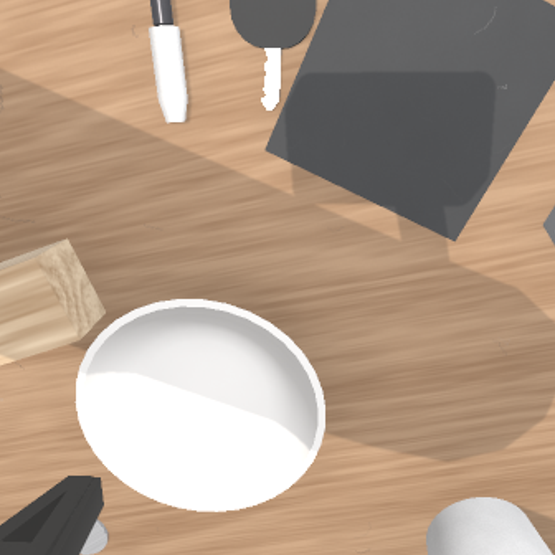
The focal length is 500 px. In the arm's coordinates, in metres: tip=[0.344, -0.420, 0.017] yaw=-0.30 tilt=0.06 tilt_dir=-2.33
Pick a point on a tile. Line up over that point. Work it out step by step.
Tile: pixel (422, 94)
Where the gripper would land: (326, 287)
Offset right in the image: about 0.026 m
Offset up in the image: about 0.069 m
Image right, in the arm's axes = (cos(yaw), sin(yaw)) = (cos(-0.30), sin(-0.30)) = (0.955, -0.296)
Image up, in the arm's axes = (-sin(yaw), cos(yaw)) = (0.296, 0.955)
Move = offset right * image right + offset up * image up = 0.026 * (0.955, -0.296) + 0.069 * (0.296, 0.955) = (0.045, 0.058) m
Target = tip + move = (0.344, -0.420) + (0.045, 0.058) = (0.389, -0.362) m
Length of the move = sqrt(0.045^2 + 0.058^2) = 0.073 m
Lined up before the move (within 0.02 m)? 0.073 >= 0.02, so no
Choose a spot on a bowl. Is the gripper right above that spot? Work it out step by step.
Bowl: pixel (200, 405)
Where the gripper would land: (326, 287)
Offset right in the image: about -0.050 m
Offset up in the image: about -0.054 m
Image right, in the arm's axes = (cos(yaw), sin(yaw)) = (cos(-0.30), sin(-0.30)) = (0.955, -0.296)
Image up, in the arm's axes = (-sin(yaw), cos(yaw)) = (0.296, 0.955)
Move = offset right * image right + offset up * image up = -0.050 * (0.955, -0.296) + (-0.054) * (0.296, 0.955) = (-0.064, -0.037) m
Target = tip + move = (0.344, -0.420) + (-0.064, -0.037) = (0.280, -0.457) m
Length of the move = sqrt((-0.064)^2 + (-0.037)^2) = 0.074 m
Lined up (within 0.02 m)? 0.074 >= 0.02, so no
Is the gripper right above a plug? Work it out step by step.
Plug: pixel (167, 58)
Where the gripper would land: (326, 287)
Offset right in the image: about -0.054 m
Offset up in the image: about 0.077 m
Image right, in the arm's axes = (cos(yaw), sin(yaw)) = (cos(-0.30), sin(-0.30)) = (0.955, -0.296)
Image up, in the arm's axes = (-sin(yaw), cos(yaw)) = (0.296, 0.955)
Move = offset right * image right + offset up * image up = -0.054 * (0.955, -0.296) + 0.077 * (0.296, 0.955) = (-0.029, 0.090) m
Target = tip + move = (0.344, -0.420) + (-0.029, 0.090) = (0.315, -0.330) m
Length of the move = sqrt((-0.029)^2 + 0.090^2) = 0.095 m
Lined up (within 0.02 m)? 0.095 >= 0.02, so no
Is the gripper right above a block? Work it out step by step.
Block: pixel (25, 304)
Where the gripper would land: (326, 287)
Offset right in the image: about -0.105 m
Offset up in the image: about -0.002 m
Image right, in the arm's axes = (cos(yaw), sin(yaw)) = (cos(-0.30), sin(-0.30)) = (0.955, -0.296)
Image up, in the arm's axes = (-sin(yaw), cos(yaw)) = (0.296, 0.955)
Move = offset right * image right + offset up * image up = -0.105 * (0.955, -0.296) + (-0.002) * (0.296, 0.955) = (-0.101, 0.029) m
Target = tip + move = (0.344, -0.420) + (-0.101, 0.029) = (0.243, -0.391) m
Length of the move = sqrt((-0.101)^2 + 0.029^2) = 0.105 m
Lined up (within 0.02 m)? 0.105 >= 0.02, so no
